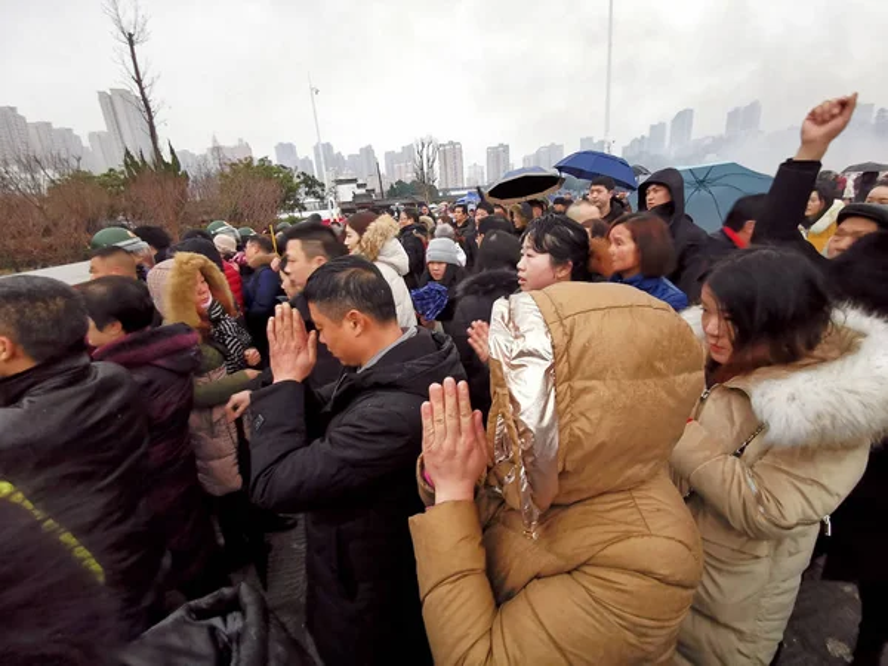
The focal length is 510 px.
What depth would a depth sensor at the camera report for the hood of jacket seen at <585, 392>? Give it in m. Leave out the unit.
0.807
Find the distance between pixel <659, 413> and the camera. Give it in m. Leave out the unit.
0.829
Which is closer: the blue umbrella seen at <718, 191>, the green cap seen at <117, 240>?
green cap
